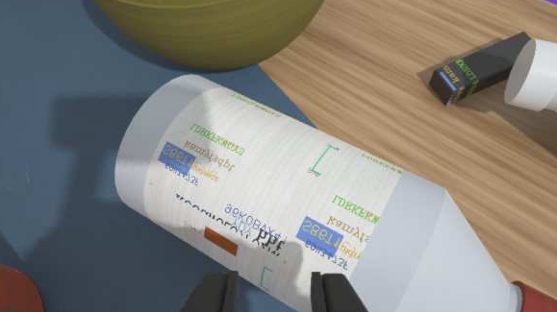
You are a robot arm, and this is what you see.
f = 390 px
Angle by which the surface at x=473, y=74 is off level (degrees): 0°
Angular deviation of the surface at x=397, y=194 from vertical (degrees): 66°
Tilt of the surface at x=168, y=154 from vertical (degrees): 70°
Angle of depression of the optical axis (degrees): 64°
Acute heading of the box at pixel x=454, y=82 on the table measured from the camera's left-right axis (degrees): 24°
